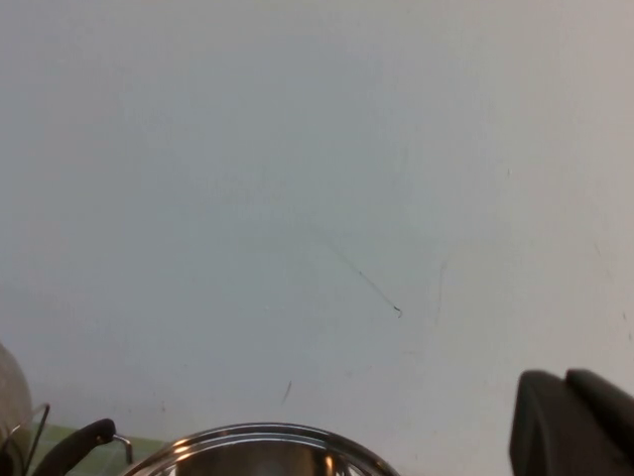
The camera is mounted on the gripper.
Does the camera see pixel (33, 245) from a shorter distance than pixel (435, 48)?
[A] Yes
[B] No
Answer: B
Checking: how far is pixel (80, 52) from my camera right now?
[A] 541 mm
[B] 173 mm
[C] 306 mm
[D] 955 mm
Answer: A
Tell me how far into the scene pixel (237, 398) sits, measured from the camera.
[A] 637 mm
[B] 1235 mm
[C] 170 mm
[D] 329 mm
Answer: A
Need depth of pixel (137, 20) from the camera.
[A] 2647 mm
[B] 899 mm
[C] 524 mm
[D] 1543 mm
Answer: C
What distance separates pixel (361, 408) from pixel (435, 48)?
[A] 347 mm
[B] 524 mm
[C] 790 mm
[D] 1191 mm
Answer: A
What's the camera depth reading for pixel (496, 344)?
[A] 562 mm
[B] 1152 mm
Answer: A
What's the depth to pixel (361, 408)?
[A] 991 mm
[B] 612 mm
Answer: B
